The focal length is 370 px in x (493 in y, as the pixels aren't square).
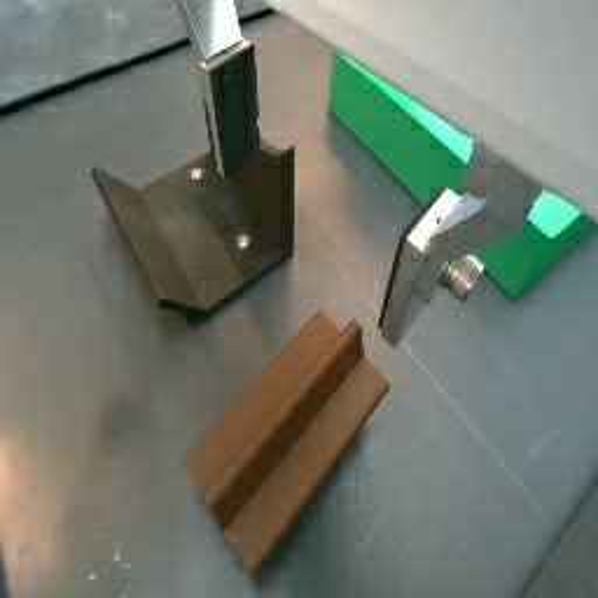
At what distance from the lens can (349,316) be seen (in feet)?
0.85

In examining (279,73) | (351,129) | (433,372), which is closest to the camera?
(433,372)

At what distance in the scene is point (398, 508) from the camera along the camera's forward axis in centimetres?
20.1

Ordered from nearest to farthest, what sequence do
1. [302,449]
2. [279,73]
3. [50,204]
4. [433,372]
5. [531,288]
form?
1. [302,449]
2. [433,372]
3. [531,288]
4. [50,204]
5. [279,73]

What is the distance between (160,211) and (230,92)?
16.2cm

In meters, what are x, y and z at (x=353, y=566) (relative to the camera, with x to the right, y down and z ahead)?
(0.032, 0.104, 0.187)

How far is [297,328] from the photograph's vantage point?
0.26 metres

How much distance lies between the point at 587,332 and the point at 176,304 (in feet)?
0.94

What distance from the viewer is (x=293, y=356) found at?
0.673 feet

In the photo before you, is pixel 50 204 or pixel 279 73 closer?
pixel 50 204

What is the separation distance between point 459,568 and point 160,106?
0.39 metres

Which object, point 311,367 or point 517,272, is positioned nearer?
point 311,367

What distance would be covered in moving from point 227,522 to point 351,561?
71mm

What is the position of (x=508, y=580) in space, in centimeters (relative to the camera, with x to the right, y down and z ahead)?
(11.1, 10.8, 18.5)

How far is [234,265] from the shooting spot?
27.2cm

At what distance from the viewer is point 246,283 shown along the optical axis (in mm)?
266

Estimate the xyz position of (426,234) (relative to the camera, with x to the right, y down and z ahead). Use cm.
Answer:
(4.1, -1.5, 11.2)

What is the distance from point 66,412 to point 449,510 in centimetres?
23.1

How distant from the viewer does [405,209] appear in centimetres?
31.4

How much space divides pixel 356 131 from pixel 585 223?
7.70 inches

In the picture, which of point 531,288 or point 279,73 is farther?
point 279,73

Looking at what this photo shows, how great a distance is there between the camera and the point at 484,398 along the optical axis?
0.23 meters

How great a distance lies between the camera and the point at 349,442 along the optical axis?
18.4cm
